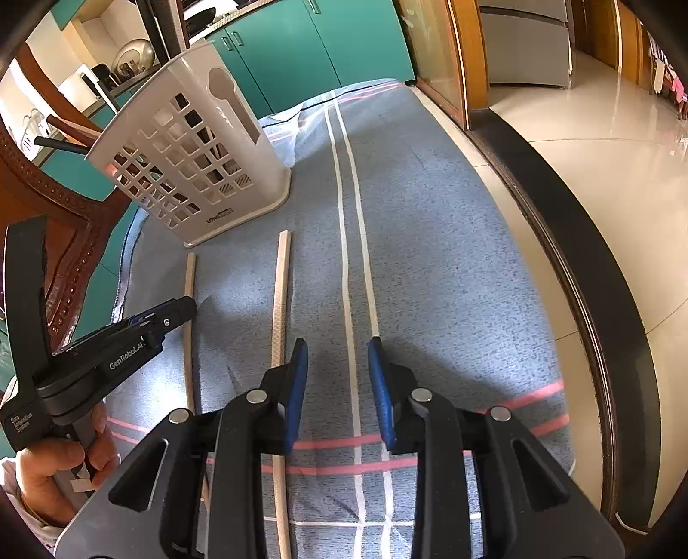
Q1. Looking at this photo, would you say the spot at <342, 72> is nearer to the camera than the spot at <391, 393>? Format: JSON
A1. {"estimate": false}

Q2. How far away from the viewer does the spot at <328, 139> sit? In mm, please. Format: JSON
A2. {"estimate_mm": 235}

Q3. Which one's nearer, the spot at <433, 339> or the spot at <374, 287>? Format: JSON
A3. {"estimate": "spot at <433, 339>"}

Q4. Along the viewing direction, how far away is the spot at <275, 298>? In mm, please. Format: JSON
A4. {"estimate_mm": 165}

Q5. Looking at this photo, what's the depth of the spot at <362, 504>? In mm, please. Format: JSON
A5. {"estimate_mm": 88}

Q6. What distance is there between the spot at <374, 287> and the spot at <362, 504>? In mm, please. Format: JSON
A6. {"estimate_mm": 113}

